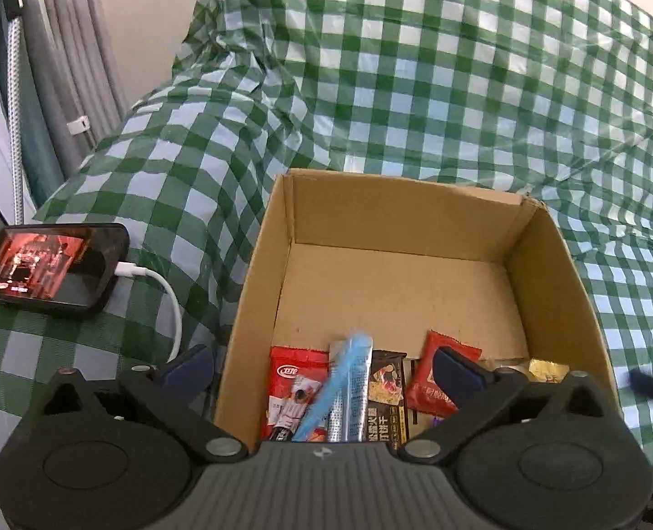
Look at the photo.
How much distance lies between the point at (452, 304) and the point at (422, 497), point to point, in mm? Number only.
318
Compute the depth of the green checked cloth at (426, 77) in camera coordinates. [mm] Number only.
452
Compute the norm of the vector from the green checked cloth at (426, 77) to the point at (176, 287). [mm] Number only.
461
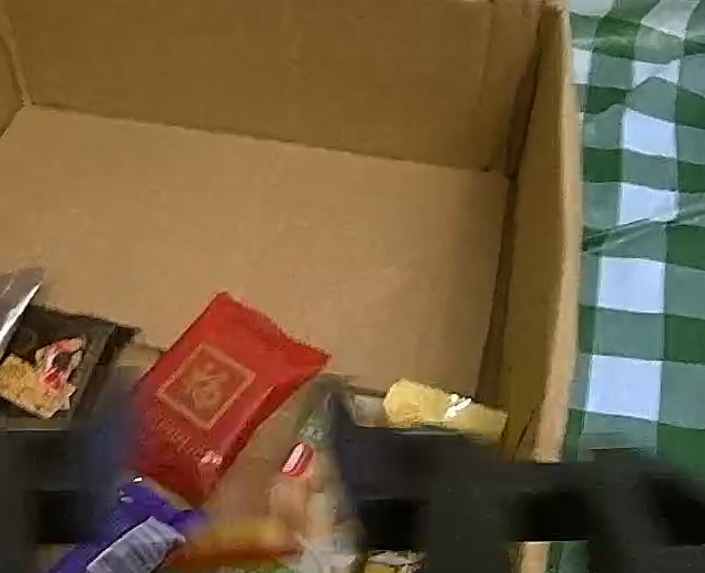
How much distance lies between the point at (32, 526) and the point at (289, 555), point to point, in mm? Number only.
175
Compute the depth of the point at (503, 211) in camera coordinates. [mm] Number only.
366
Compute the norm of the vector from the point at (578, 237) to the point at (503, 211). [mm] Number only.
142
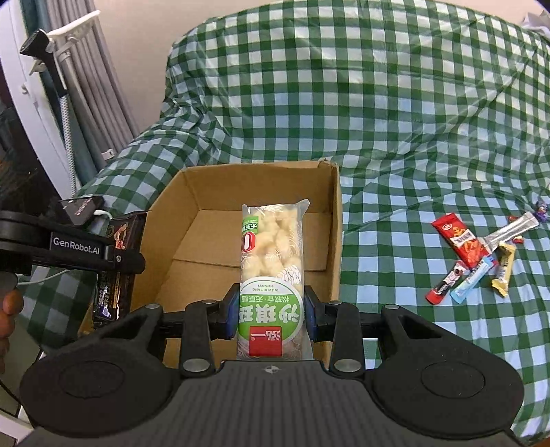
How much distance lies between the point at (226, 127) and the checked cloth at (378, 103), point to point, in mm? Number only.
384
Compute the depth of the point at (251, 376) in camera coordinates. [mm] Number only.
54
Compute the norm of the vector from the point at (251, 376) to the point at (382, 213). [mm] Number only.
460
